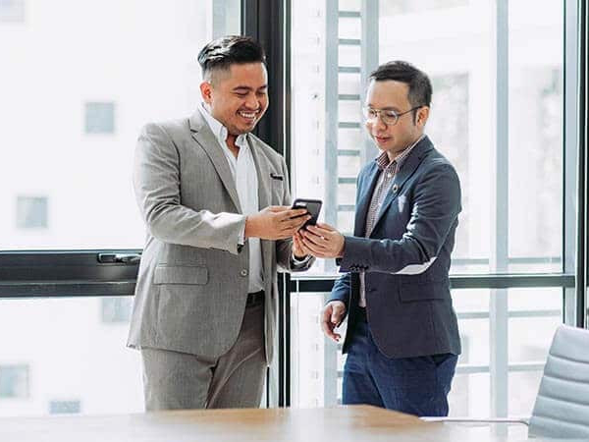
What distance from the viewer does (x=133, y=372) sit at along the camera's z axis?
4.92 meters

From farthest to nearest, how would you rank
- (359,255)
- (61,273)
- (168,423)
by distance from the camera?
(61,273) > (359,255) > (168,423)

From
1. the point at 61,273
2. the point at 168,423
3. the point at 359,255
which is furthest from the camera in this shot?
the point at 61,273

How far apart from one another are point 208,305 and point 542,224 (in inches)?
81.5

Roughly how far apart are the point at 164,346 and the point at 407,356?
875 mm

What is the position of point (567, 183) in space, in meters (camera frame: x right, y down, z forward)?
(1.32, -0.18, 5.52)

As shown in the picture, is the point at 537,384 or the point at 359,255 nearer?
the point at 359,255

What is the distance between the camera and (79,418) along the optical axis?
3072 millimetres

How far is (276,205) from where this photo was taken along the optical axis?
431 cm

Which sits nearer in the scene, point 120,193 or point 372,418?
point 372,418

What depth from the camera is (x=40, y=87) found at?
15.8 feet

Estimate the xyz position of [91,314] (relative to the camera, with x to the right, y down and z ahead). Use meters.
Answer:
(-0.86, 0.40, 4.85)

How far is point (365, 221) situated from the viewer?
172 inches

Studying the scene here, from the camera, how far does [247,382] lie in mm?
4241

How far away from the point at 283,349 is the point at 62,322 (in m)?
0.96

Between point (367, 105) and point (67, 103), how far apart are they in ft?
4.39

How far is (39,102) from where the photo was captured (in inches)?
189

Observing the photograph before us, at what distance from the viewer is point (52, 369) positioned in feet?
15.8

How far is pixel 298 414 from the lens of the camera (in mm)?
3195

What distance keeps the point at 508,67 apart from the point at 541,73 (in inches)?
6.8

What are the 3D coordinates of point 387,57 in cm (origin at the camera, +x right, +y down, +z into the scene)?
(42, -74, 520)

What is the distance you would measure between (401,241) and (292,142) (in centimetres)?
108

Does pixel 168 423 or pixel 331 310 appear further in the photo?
pixel 331 310
